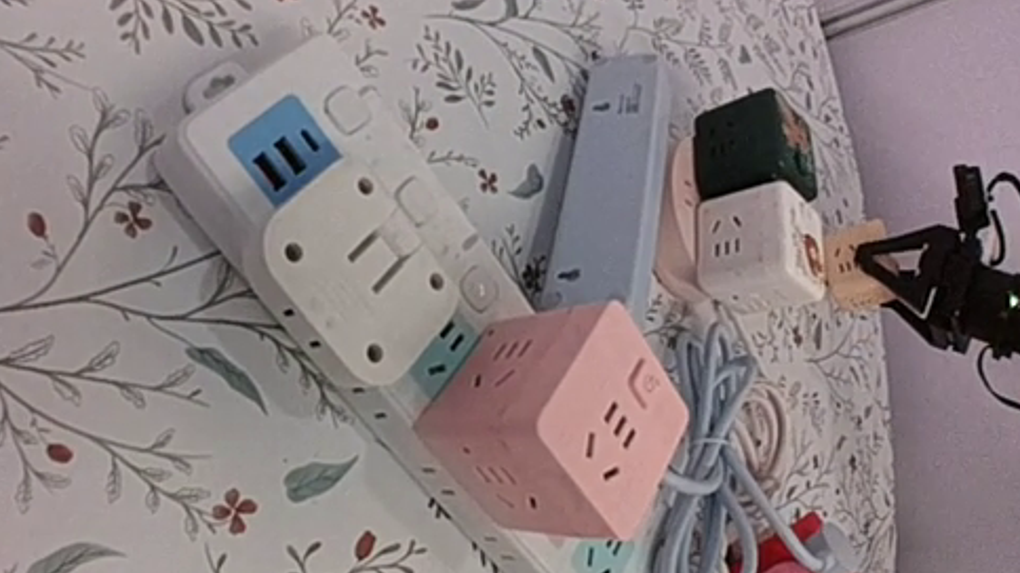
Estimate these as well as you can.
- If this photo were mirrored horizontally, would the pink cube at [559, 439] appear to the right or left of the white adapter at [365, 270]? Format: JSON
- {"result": "left"}
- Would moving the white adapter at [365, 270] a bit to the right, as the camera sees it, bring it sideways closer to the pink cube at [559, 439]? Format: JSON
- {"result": "yes"}
